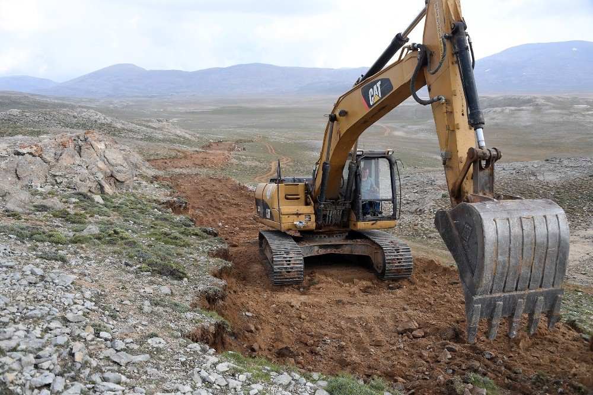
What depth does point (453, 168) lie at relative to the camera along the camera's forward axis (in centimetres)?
617

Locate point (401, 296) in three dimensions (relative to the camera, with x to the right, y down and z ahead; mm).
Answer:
(2051, 1936, 9305)

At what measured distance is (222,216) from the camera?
57.9ft

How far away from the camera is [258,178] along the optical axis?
29.0 m

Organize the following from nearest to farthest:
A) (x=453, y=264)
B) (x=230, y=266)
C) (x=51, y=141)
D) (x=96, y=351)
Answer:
(x=96, y=351) → (x=230, y=266) → (x=453, y=264) → (x=51, y=141)

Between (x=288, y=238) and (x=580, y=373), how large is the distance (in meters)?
6.24

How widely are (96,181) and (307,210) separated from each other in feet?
25.1

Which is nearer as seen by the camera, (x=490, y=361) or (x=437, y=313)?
(x=490, y=361)

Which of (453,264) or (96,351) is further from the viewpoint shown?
(453,264)

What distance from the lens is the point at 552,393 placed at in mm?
5648

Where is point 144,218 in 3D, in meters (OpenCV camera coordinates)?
(-4.01, 0.56, 12.62)

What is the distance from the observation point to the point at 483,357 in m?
6.51

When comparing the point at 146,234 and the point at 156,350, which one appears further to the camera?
the point at 146,234

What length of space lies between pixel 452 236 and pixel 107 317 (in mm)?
4413

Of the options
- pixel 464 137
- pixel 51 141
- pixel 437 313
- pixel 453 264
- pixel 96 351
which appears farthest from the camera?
pixel 51 141

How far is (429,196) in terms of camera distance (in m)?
19.6

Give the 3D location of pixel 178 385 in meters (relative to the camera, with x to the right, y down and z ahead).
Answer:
(-1.21, 1.93, 4.89)

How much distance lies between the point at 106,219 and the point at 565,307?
32.4 feet

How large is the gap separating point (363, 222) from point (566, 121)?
220 feet

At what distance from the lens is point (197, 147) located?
39.5 metres

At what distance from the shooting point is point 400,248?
403 inches

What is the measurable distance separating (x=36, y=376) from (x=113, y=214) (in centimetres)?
815

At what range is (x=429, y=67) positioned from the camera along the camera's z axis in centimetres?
678
